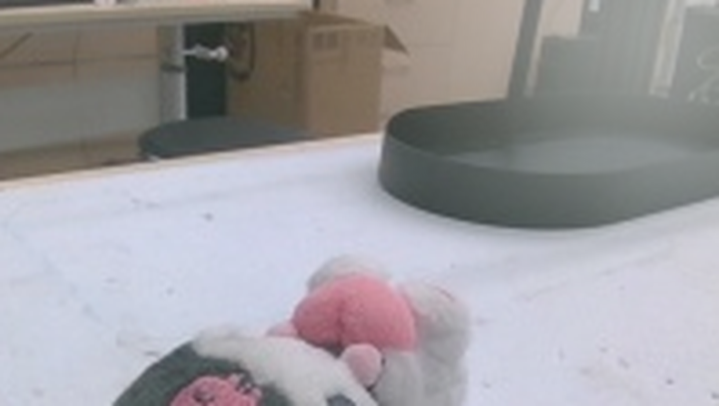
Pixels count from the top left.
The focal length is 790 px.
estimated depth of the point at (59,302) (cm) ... 29.6
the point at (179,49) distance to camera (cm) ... 209.6
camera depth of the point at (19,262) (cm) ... 33.1
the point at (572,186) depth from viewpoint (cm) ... 40.6
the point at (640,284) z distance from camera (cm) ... 35.2
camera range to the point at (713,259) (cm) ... 38.7
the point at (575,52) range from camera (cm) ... 307.6
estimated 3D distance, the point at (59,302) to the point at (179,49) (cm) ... 188.9
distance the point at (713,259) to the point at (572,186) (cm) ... 7.3
